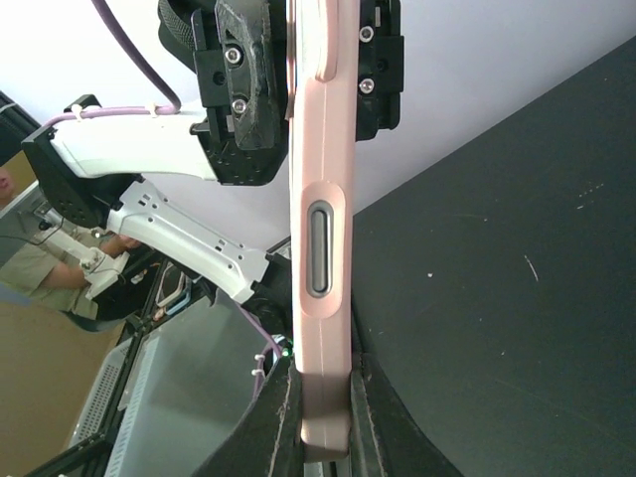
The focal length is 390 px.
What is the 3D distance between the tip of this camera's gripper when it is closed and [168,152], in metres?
0.303

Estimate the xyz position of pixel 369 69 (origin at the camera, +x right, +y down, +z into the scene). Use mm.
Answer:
(26, -81, 184)

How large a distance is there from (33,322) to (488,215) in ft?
5.992

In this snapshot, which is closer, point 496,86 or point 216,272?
point 216,272

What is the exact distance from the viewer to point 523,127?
25.38 inches

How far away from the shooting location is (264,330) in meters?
0.522

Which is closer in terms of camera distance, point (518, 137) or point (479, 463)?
point (479, 463)

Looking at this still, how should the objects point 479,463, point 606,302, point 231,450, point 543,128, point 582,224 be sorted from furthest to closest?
point 543,128 → point 582,224 → point 606,302 → point 479,463 → point 231,450

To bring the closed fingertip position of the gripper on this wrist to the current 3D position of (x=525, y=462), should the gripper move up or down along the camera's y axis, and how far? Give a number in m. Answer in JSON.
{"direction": "down", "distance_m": 0.161}

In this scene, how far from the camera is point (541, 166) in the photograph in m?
0.560

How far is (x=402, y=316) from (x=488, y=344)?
0.404ft

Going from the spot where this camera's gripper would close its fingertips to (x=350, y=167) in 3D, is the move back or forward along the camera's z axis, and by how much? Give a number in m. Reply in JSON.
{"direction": "back", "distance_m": 0.018}

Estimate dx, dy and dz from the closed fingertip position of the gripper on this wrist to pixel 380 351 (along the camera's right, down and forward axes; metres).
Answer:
(0.084, 0.113, 0.416)

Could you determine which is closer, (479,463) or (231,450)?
(231,450)

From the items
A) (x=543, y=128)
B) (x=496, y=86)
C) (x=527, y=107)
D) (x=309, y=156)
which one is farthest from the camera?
(x=496, y=86)

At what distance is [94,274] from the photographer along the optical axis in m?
1.375

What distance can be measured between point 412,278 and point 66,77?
26.12 inches

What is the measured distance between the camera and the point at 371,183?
0.809 meters

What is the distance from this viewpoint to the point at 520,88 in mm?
724

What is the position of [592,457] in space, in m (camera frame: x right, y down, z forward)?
(0.225, 0.176, 0.311)

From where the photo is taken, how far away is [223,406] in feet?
2.034

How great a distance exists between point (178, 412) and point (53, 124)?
51.2cm

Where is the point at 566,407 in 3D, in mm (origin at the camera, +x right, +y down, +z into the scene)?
(226, 150, 344)

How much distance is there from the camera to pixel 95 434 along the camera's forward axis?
75.6 centimetres

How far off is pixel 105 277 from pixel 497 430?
1.349 meters

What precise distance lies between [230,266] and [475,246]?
1.085ft

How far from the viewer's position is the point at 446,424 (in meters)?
0.396
